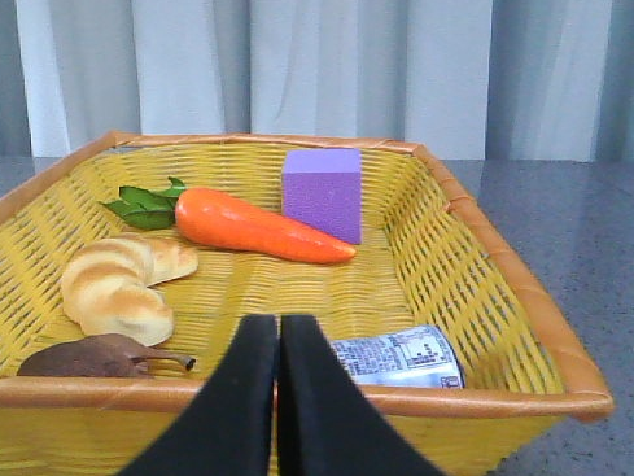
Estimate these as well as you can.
Looking through the camera, the surface at (125, 308) is about 0.34 m away.
The real-world distance between the surface at (626, 47) and the surface at (317, 475) is approximately 0.79 m.
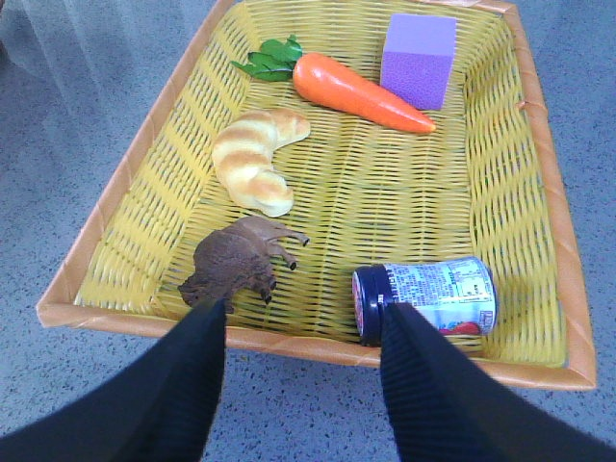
Looking through the camera, the surface at (534, 266) is about 0.29 m away.
The real-world distance between the surface at (289, 163) and the surface at (119, 250) is approximately 0.17 m.
